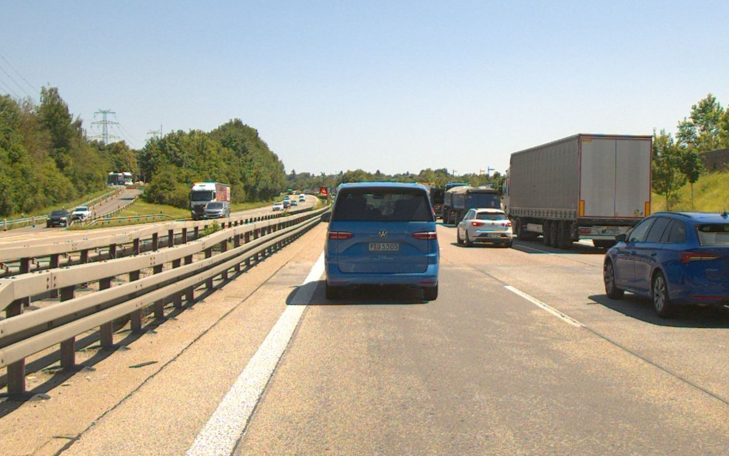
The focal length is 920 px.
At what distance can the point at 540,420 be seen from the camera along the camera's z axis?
6.68 meters

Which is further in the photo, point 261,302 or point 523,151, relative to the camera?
point 523,151

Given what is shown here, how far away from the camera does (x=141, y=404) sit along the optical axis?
290 inches

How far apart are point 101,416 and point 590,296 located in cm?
1054

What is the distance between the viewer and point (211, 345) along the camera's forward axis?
1041 centimetres

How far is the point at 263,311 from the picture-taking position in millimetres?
13724

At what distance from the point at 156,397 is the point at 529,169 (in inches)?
1347

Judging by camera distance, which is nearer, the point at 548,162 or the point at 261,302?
the point at 261,302

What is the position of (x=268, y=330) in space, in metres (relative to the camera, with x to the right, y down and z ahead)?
(-1.20, 1.21, 11.63)

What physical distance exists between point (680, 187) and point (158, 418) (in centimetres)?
6354

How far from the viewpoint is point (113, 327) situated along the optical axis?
10179mm

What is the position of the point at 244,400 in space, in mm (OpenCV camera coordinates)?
(-944, 1291, 7345)

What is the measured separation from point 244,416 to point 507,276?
13495 millimetres

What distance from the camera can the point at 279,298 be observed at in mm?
15503

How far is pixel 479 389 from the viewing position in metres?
7.74

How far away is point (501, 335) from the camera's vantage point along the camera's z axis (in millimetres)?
11032

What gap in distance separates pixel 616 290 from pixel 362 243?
4485 millimetres

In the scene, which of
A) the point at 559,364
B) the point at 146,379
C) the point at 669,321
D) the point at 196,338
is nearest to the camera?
the point at 146,379

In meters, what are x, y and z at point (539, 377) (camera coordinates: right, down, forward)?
(1.57, 1.27, 8.26)

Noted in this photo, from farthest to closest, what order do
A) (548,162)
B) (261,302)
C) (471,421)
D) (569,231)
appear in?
(548,162) > (569,231) > (261,302) > (471,421)

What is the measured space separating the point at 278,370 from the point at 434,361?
1.56m

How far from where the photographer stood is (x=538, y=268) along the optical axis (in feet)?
73.6

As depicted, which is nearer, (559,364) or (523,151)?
(559,364)
